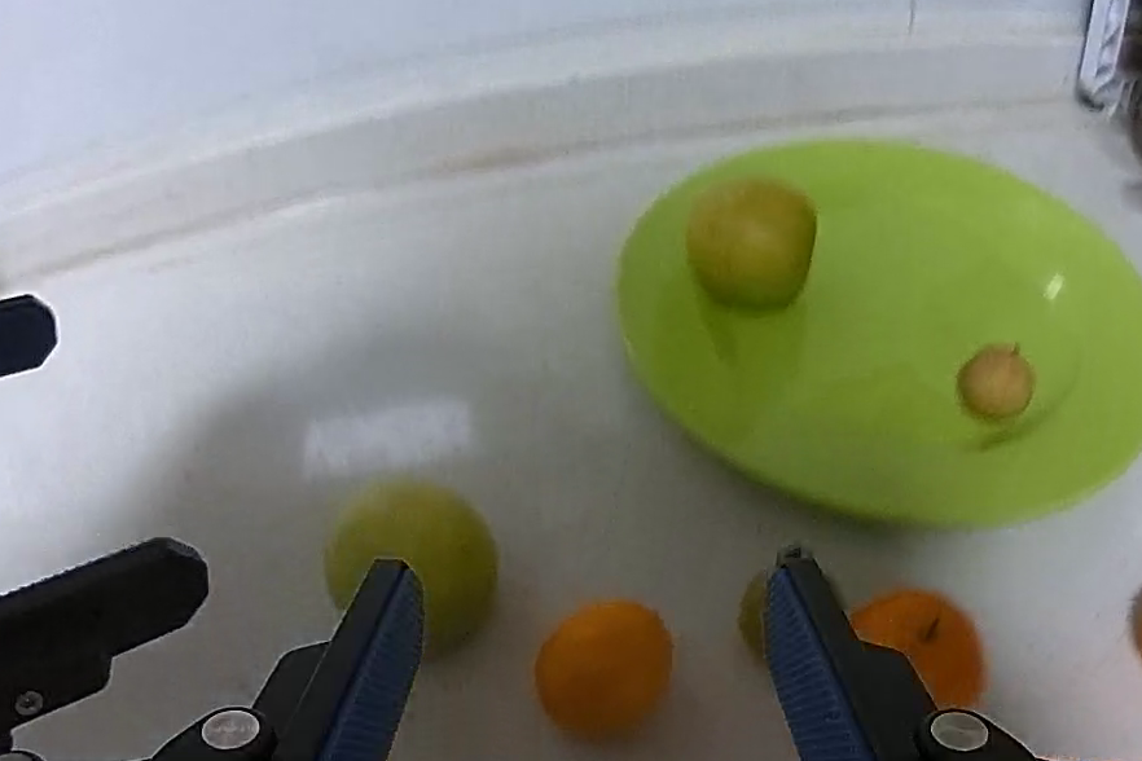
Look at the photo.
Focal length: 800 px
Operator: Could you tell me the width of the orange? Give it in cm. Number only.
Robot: 3.5
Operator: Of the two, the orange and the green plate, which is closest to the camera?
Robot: orange
